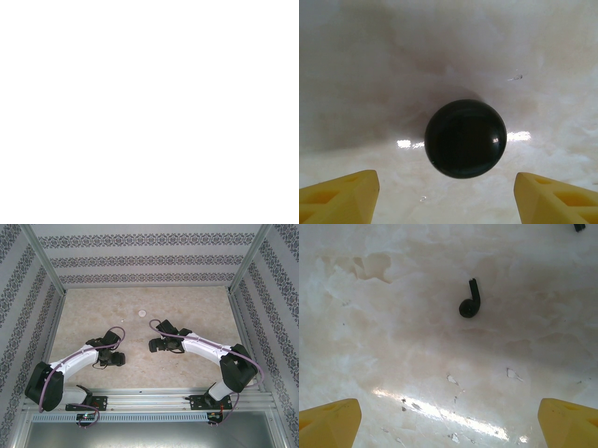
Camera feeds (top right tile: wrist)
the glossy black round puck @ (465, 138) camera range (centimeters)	10
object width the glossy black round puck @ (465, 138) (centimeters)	5
